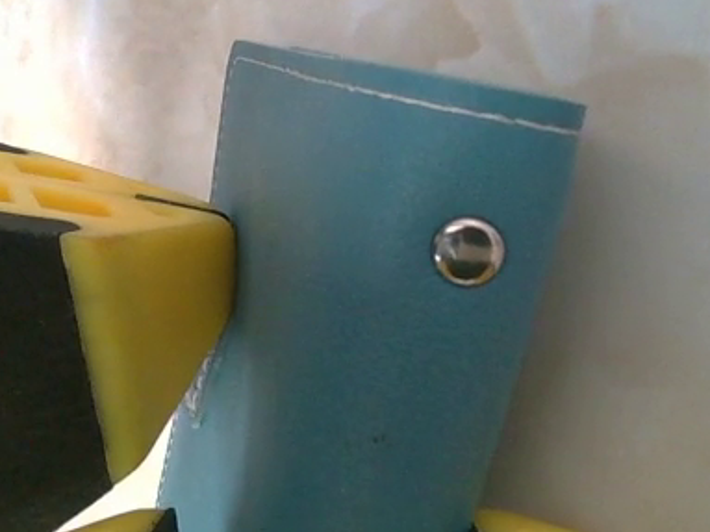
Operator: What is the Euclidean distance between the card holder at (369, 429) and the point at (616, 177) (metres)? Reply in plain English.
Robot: Going straight from the card holder at (369, 429) to the point at (616, 177) covers 0.040 meters.
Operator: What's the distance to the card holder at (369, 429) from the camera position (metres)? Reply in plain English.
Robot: The card holder at (369, 429) sits 0.079 meters from the camera.
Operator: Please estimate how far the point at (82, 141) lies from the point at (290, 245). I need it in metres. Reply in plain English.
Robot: distance from the point at (82, 141) to the point at (290, 245) is roughly 0.129 meters
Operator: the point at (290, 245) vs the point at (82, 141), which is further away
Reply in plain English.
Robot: For the point at (290, 245) versus the point at (82, 141), the deeper object is the point at (82, 141).
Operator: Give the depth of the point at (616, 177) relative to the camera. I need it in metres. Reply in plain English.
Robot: From where the picture was taken, the point at (616, 177) is about 0.085 meters away.
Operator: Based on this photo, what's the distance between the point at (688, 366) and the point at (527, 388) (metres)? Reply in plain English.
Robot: From the point at (688, 366) to the point at (527, 388) it is 0.021 meters.
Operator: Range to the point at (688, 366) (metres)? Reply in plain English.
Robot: The depth of the point at (688, 366) is 0.080 meters.
